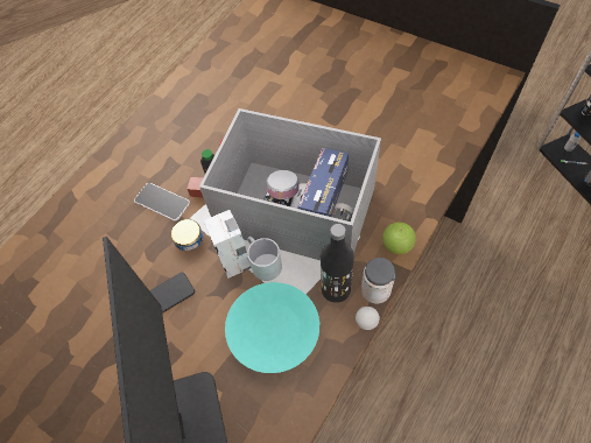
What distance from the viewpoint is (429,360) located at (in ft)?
6.845

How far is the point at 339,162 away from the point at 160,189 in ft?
1.809

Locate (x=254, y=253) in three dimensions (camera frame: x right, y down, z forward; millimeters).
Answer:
(-108, 84, 1310)

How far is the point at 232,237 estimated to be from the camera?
1166mm

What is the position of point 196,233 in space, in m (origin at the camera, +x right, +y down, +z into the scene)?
(-0.270, 0.033, 1.352)

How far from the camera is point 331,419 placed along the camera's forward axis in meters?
1.985

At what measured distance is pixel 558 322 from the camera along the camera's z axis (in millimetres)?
2143

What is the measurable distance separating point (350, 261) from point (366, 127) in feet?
1.950

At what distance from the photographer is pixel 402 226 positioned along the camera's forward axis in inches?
50.55

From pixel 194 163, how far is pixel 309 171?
1.176 ft

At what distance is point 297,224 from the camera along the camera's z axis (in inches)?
47.32

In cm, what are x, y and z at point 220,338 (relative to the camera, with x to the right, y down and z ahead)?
(-18.7, 29.3, 123.4)

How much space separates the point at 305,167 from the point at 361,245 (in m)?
0.279

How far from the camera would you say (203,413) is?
1.132 m

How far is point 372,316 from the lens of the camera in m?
1.186

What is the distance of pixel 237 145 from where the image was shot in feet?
4.465
